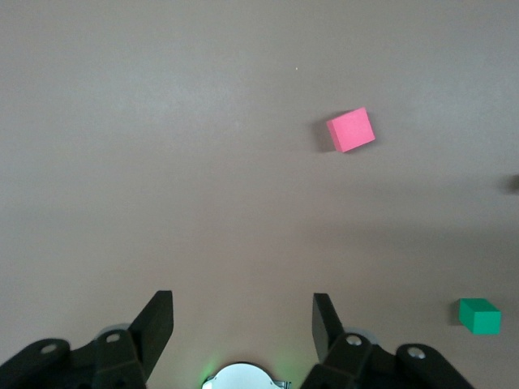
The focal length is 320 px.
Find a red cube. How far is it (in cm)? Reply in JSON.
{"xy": [352, 130], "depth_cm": 53.9}
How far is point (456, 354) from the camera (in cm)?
67.6
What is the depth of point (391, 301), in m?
0.660
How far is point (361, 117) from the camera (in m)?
0.533
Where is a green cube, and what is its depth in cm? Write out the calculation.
Position in the image: (480, 316)
Endpoints: (480, 298), (480, 334)
Apparent size = 334 - 298 = 36 px
Physical size ~ 6.9 cm
Distance from the camera = focal length * physical size / apparent size = 320 * 6.9 / 36 = 61.3 cm
